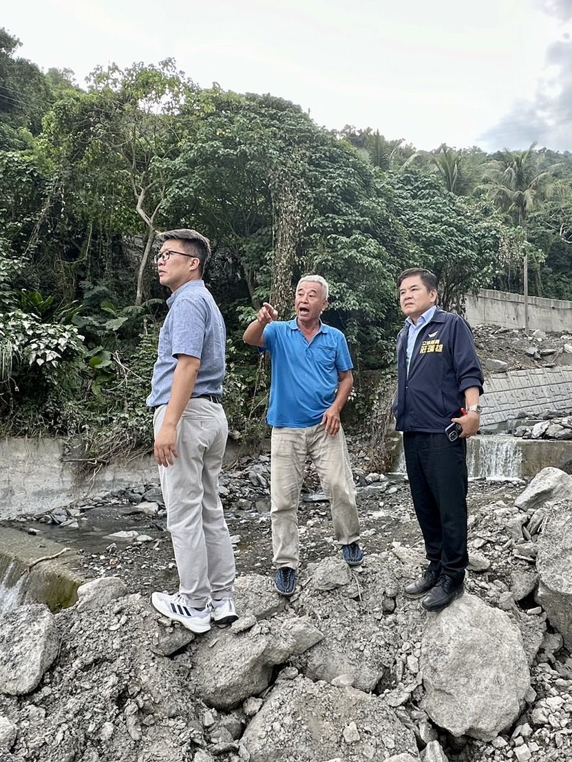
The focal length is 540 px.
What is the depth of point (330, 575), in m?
3.322
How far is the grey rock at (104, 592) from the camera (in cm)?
312.7
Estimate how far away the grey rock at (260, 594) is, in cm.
317.2
